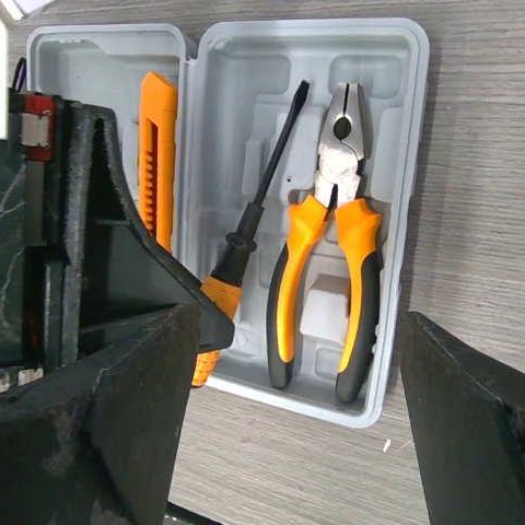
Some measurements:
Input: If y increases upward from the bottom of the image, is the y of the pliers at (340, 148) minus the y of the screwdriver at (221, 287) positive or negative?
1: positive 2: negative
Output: 1
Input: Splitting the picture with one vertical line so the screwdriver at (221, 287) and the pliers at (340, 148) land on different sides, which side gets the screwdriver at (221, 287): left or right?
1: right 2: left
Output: 2
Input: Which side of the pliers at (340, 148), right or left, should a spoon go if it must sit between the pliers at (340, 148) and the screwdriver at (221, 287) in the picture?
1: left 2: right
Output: 1
